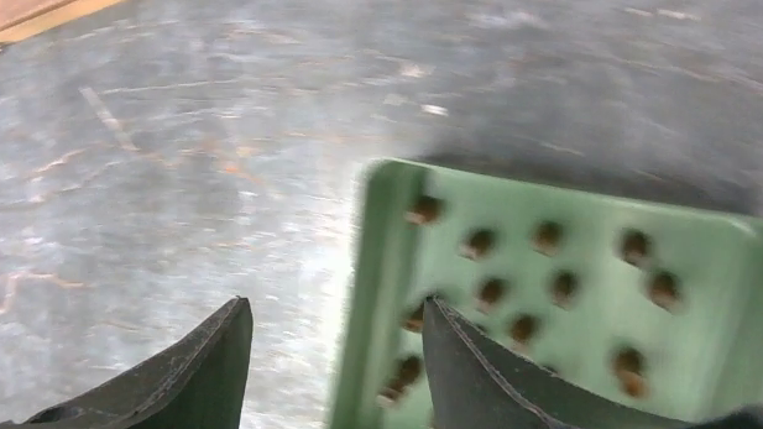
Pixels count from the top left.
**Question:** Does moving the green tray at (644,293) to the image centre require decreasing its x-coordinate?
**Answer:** Yes.

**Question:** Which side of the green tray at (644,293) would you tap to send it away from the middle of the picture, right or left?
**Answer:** Left.

